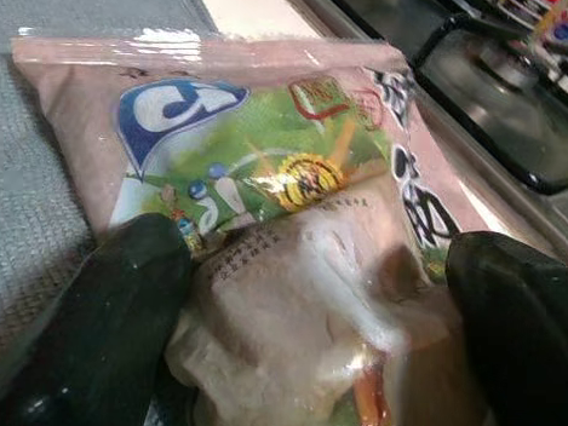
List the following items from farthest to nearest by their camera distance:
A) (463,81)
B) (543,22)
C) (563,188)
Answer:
(543,22)
(463,81)
(563,188)

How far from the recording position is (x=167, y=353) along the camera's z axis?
84 mm

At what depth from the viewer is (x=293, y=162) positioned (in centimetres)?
11.4

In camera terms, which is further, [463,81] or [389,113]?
[463,81]

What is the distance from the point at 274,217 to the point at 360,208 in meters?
0.019

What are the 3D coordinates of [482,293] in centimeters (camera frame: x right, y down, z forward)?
(3.4, 1.4, 8.6)

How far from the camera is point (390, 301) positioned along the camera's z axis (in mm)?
91

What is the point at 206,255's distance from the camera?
0.097 m

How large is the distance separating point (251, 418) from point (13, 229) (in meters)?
0.057

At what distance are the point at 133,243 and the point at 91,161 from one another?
0.031 meters

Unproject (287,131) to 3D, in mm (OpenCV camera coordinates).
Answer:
(1, -20, 118)

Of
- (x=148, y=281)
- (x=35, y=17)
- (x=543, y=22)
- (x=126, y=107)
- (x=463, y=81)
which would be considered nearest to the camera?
(x=148, y=281)

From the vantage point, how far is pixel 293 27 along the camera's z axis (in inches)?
9.48

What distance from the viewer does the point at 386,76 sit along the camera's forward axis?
0.163m

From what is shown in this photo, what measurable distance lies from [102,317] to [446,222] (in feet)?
0.355

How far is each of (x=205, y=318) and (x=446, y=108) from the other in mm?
200

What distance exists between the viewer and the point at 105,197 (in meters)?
0.102

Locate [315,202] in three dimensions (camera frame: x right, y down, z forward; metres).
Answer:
(0.007, -0.002, 0.109)

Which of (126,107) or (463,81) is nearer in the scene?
(126,107)

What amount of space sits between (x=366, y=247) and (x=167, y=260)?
0.130ft

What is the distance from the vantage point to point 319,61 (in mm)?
152

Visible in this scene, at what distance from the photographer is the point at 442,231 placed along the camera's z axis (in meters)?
0.141

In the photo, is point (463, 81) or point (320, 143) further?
point (463, 81)
